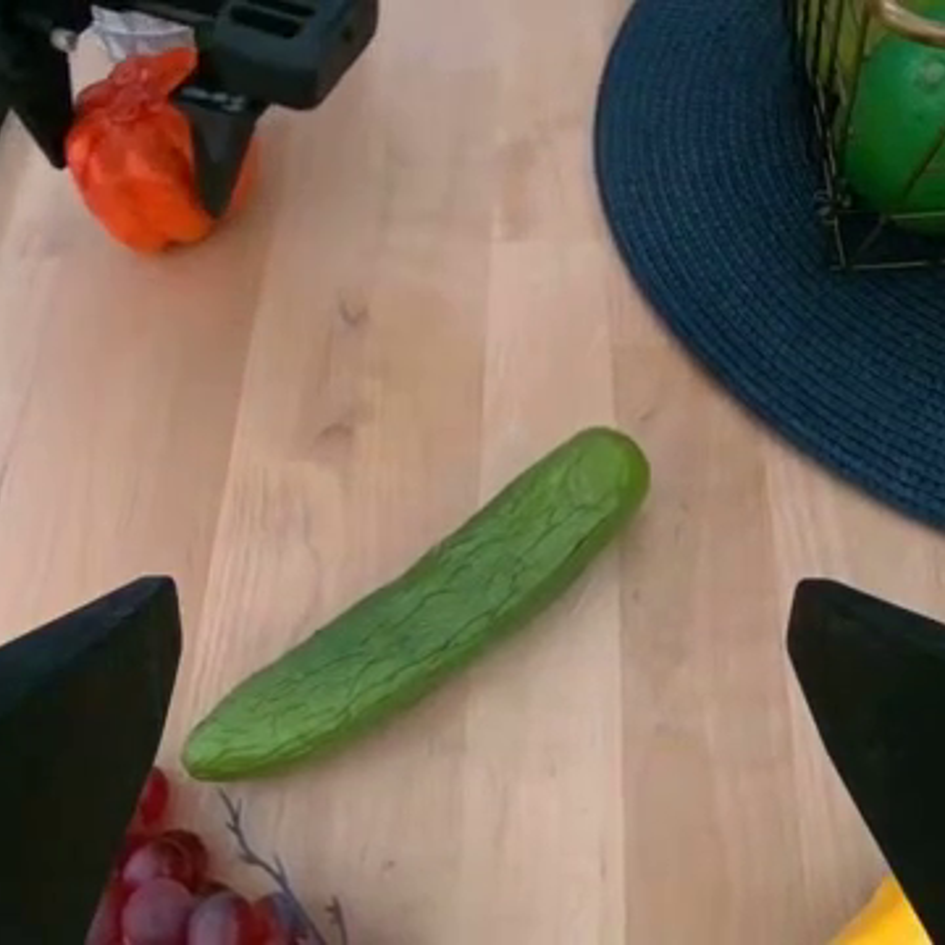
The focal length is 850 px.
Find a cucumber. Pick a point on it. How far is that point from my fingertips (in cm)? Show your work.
Where the fingertips would meet: at (484, 629), depth: about 11.0 cm
Cucumber: at (500, 568), depth: about 24.6 cm
Ahead = object depth - fingertip depth = 24.6 - 11.0 = 13.6 cm
Right of the fingertips: about 1.7 cm
Down from the fingertips: about 0.6 cm
Total distance = sqrt(ahead^2 + right^2 + down^2) = sqrt(13.6^2 + 1.7^2 + 0.6^2) = 13.7 cm
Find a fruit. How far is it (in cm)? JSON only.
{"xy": [914, 77], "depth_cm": 23.5}
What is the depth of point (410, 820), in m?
0.25
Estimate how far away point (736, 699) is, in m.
0.25
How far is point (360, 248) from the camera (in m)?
0.35
